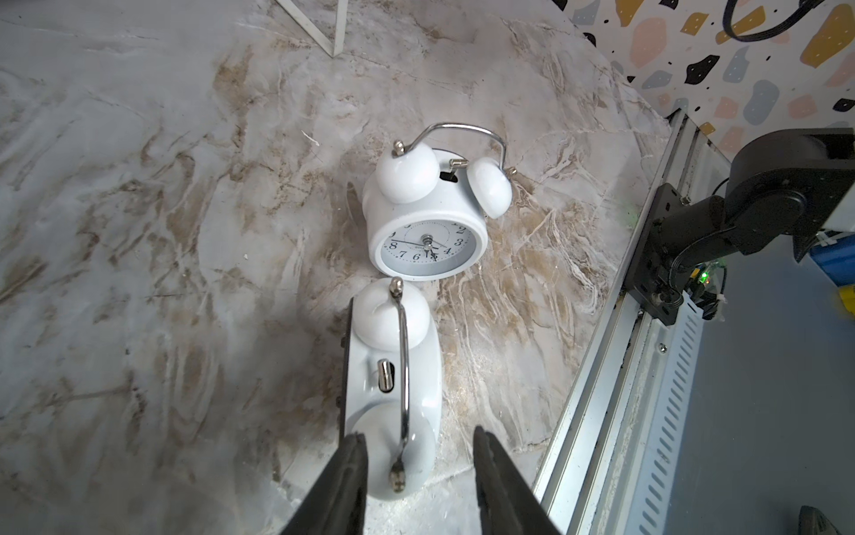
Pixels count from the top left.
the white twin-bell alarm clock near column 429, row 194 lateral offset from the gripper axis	right 0.4cm
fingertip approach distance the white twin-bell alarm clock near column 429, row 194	10.7cm
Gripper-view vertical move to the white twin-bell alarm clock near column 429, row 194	up
